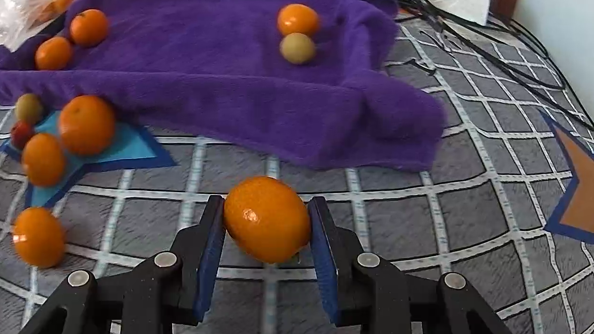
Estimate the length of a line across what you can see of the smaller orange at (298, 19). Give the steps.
True size ≈ 3.3 cm
Edges: (277, 19), (319, 20)
Size in the image = √((319 − 277)² + (20 − 19)²) = 42 px
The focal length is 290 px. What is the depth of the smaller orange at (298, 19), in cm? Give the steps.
Depth = focal length × true size ÷ size in the image = 290 × 3.3 ÷ 42 = 22.8 cm
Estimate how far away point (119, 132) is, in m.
0.179
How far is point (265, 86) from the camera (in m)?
0.148
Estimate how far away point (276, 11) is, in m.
0.278
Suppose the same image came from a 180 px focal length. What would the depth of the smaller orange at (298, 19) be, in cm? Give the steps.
Depth = focal length × true size ÷ size in the image = 180 × 3.3 ÷ 42 = 14.1 cm
